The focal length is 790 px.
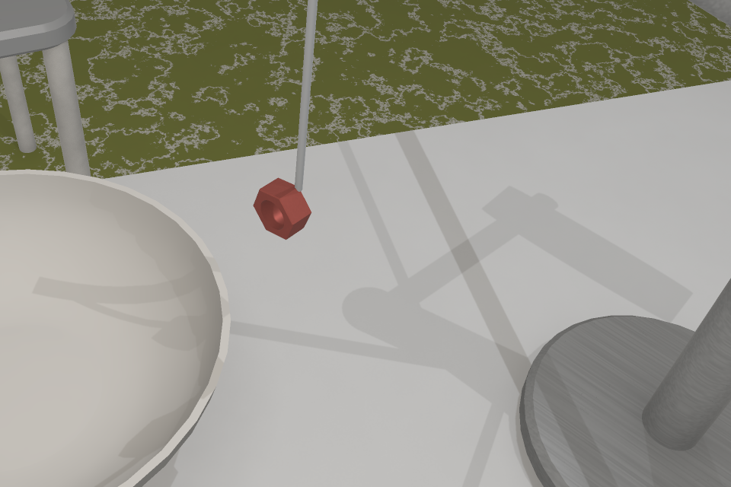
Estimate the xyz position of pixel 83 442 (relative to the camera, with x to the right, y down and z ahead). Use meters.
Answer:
(-0.108, 0.076, 0.303)

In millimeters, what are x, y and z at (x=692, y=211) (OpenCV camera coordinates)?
(187, -18, 451)

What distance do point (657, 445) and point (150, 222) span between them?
232 millimetres

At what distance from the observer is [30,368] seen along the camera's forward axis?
0.323 meters

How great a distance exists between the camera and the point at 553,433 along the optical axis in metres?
0.319

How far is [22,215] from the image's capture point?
349mm

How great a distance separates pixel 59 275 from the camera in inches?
13.81

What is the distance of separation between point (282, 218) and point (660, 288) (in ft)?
0.765

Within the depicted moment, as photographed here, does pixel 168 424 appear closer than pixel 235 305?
Yes

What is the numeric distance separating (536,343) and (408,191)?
11.5cm

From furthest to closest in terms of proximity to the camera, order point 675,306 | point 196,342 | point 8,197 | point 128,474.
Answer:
point 675,306 > point 8,197 > point 196,342 > point 128,474

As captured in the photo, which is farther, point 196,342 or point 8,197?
point 8,197

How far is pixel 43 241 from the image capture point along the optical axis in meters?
0.351

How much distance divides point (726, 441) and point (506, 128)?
231 mm

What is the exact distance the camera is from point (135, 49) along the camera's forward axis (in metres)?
1.617

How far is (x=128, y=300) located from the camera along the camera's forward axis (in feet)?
1.130

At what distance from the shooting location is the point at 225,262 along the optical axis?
1.255 feet

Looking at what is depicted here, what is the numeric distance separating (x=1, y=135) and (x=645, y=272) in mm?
1265

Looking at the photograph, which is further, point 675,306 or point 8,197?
point 675,306

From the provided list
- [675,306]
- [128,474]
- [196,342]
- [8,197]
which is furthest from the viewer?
[675,306]

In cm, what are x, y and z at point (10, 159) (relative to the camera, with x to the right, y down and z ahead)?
(-60.5, -14.3, 134.3)

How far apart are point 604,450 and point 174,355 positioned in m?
0.178

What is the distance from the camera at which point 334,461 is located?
0.315 meters
